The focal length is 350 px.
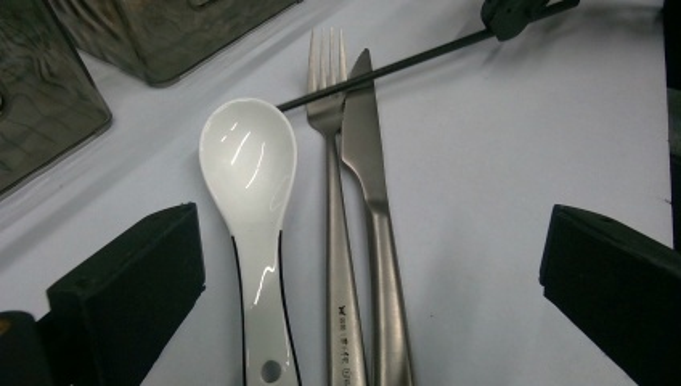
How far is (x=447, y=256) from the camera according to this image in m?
0.145

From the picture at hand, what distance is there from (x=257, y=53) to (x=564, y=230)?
208 millimetres

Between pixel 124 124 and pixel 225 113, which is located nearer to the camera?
pixel 225 113

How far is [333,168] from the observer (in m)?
0.163

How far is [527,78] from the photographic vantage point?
23.0 centimetres

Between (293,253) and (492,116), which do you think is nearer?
(293,253)

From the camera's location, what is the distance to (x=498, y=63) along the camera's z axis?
9.38 inches

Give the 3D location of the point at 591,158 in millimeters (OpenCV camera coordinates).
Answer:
(136, -19, 187)

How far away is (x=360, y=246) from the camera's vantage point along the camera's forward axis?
14.4 centimetres

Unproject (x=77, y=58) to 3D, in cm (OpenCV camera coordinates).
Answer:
(-11.5, -5.9, 15.2)

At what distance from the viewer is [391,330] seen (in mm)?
121

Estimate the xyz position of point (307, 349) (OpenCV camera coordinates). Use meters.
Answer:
(-0.011, 0.053, 0.119)

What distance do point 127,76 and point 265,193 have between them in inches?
5.15

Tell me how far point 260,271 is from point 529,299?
4.08 inches

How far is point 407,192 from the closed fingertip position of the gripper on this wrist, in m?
0.056

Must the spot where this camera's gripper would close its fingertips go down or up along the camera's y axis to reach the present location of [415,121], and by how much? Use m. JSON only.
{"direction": "up", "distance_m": 0.048}

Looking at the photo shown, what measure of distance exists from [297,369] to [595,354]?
106 millimetres

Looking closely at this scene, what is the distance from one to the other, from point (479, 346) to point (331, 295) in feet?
0.182

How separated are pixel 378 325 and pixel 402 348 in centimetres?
1.1

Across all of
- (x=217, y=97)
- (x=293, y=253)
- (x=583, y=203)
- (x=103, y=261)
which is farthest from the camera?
(x=217, y=97)

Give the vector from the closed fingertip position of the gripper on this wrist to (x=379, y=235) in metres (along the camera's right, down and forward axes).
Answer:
(0.007, 0.010, 0.030)

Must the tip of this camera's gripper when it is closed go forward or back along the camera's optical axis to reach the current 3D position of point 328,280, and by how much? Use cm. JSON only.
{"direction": "forward", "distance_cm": 1.9}

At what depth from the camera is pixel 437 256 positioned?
0.475 ft

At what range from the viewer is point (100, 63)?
0.683ft

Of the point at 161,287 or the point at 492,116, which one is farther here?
the point at 492,116

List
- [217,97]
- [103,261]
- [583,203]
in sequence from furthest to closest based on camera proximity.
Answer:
[217,97]
[583,203]
[103,261]

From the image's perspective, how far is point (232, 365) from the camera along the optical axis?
0.379ft
